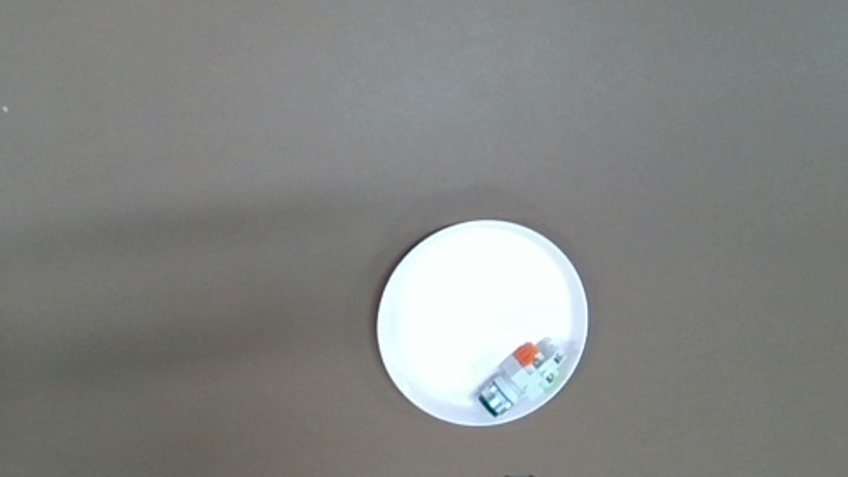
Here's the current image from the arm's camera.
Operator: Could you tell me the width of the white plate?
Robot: The width across the white plate works out to 18.6 cm.
